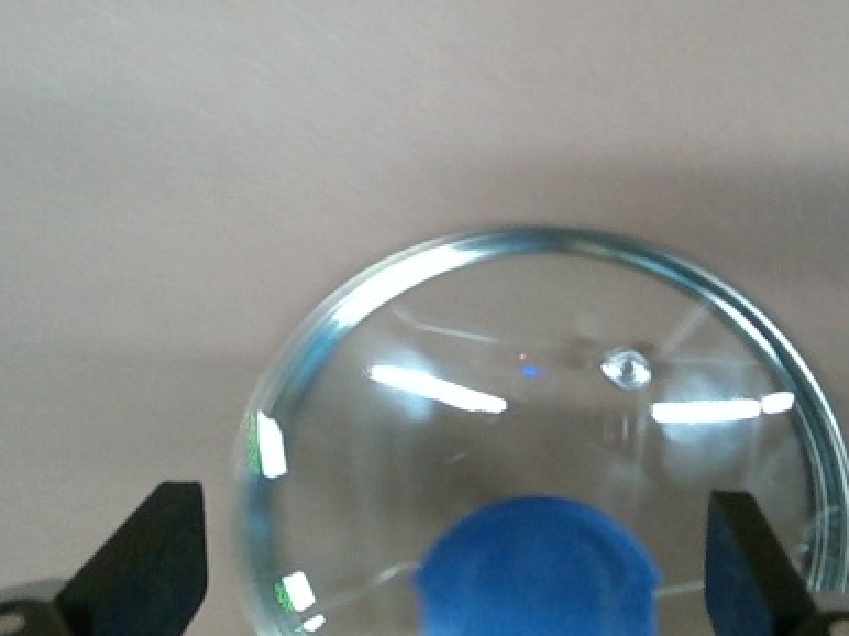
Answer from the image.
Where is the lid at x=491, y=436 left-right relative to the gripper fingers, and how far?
5 millimeters right
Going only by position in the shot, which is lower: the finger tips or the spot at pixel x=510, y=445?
the finger tips
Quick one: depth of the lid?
247 millimeters
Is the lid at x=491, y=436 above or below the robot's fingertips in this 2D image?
above
